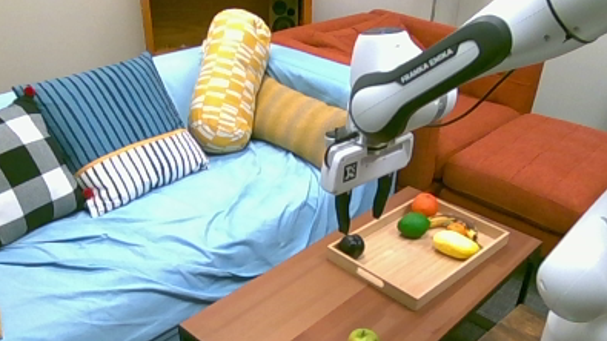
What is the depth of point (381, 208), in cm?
114.7
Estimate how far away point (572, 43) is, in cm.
72.9
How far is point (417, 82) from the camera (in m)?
0.806
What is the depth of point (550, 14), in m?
0.704
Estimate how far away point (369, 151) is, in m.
1.028
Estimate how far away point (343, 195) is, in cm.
105.6
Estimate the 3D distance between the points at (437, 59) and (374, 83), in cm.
10.0
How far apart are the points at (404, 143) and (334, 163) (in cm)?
17.0
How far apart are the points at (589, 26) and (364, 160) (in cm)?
41.8
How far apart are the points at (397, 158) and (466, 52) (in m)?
0.354
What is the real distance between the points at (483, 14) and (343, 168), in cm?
34.0
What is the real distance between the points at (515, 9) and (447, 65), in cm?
9.8
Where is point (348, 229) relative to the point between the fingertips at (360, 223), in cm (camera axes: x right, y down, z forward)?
-2.6, 1.3, -3.8
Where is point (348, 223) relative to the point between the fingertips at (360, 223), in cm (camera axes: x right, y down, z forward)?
-2.7, 0.2, -4.6
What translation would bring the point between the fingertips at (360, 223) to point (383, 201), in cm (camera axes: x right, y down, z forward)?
4.3, -4.0, -0.1
